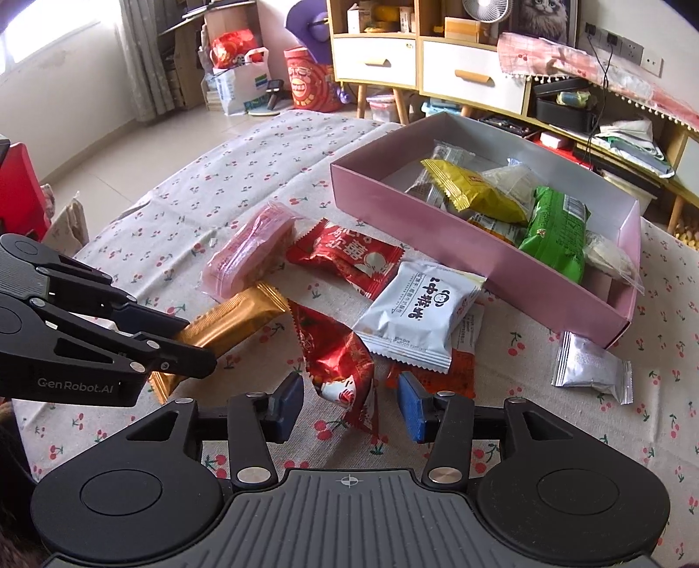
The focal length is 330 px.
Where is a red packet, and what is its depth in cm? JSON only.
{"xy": [338, 361], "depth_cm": 13.4}
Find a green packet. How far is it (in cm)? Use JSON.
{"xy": [554, 239], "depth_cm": 18.7}
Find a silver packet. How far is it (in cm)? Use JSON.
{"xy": [583, 363], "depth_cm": 16.3}
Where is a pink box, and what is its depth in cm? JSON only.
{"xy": [579, 314], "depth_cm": 16.9}
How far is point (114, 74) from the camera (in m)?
1.456
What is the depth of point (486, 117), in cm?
92.6
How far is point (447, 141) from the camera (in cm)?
35.0
